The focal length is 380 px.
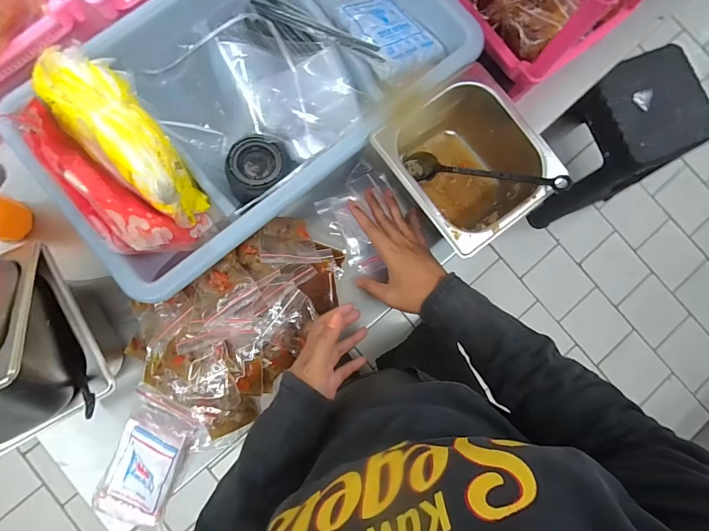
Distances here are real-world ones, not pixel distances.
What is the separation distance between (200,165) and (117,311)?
220mm

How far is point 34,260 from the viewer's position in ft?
1.218

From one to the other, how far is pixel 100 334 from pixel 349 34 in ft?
1.590

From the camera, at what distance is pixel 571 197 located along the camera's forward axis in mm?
1194

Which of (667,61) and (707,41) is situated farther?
(707,41)

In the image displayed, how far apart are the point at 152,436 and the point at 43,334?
164 millimetres

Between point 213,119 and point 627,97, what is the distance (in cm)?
102.7

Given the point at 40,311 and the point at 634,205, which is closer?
the point at 40,311

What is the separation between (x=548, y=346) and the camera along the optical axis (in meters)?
0.389

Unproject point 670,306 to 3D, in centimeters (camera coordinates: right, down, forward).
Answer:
(114.0, 14.9, 138.5)

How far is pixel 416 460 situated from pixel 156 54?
526mm

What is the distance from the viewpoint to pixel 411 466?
0.259m

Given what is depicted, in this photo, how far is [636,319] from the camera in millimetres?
1387

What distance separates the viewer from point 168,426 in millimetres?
451

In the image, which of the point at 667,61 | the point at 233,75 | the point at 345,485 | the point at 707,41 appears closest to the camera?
the point at 345,485

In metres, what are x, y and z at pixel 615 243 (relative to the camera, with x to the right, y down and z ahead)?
(0.966, -0.082, 1.421)

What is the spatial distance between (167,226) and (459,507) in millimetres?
408

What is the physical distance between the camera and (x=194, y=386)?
44.0 centimetres

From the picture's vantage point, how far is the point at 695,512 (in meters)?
0.223

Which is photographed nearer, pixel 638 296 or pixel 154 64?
pixel 154 64

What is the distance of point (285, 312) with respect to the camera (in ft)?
1.517

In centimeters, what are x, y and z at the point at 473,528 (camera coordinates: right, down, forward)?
(6.4, 14.2, 20.7)

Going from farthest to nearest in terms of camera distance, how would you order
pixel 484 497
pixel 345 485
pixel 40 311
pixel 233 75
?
1. pixel 233 75
2. pixel 40 311
3. pixel 345 485
4. pixel 484 497
